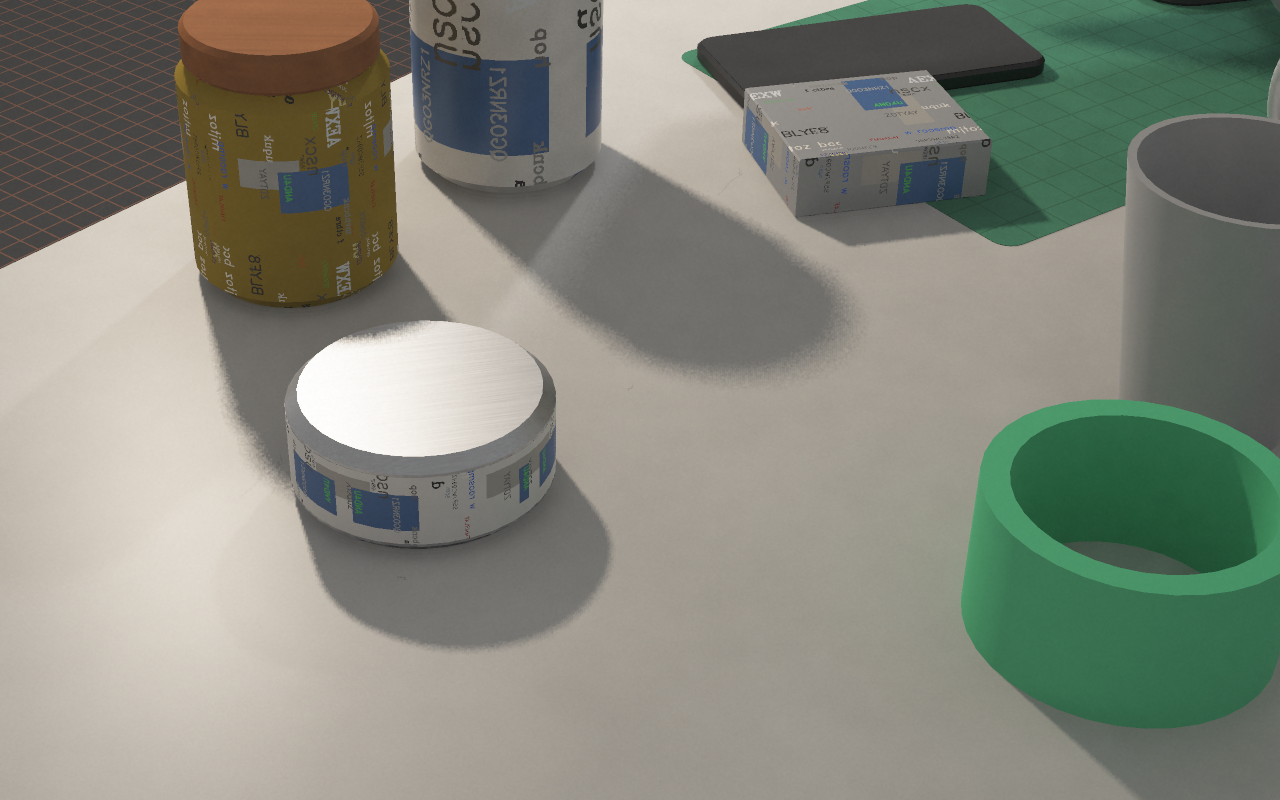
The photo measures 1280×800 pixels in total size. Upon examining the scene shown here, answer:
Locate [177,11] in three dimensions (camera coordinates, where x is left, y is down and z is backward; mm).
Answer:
(689, -579, -2983)

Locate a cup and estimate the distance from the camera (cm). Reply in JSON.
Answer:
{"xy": [1204, 270], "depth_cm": 61.8}

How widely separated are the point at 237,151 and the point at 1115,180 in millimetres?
364

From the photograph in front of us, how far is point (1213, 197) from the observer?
0.677 m

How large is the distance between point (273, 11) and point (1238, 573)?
381 mm

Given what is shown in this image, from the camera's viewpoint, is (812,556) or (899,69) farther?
(899,69)

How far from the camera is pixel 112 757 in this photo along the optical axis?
0.538m

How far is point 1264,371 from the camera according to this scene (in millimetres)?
638

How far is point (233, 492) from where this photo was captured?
2.091ft

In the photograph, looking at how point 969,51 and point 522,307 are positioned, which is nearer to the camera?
point 522,307

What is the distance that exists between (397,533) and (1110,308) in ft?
0.964

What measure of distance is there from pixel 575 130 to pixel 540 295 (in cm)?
9.0

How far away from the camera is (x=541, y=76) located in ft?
2.547

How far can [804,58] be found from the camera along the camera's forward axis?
903mm

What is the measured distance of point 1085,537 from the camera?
626 millimetres

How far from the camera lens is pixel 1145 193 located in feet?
2.046

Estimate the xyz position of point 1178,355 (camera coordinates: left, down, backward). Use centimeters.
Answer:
(-17.3, -1.4, -64.2)

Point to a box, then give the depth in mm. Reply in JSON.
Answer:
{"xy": [864, 143], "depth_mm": 795}

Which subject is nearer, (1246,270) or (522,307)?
(1246,270)
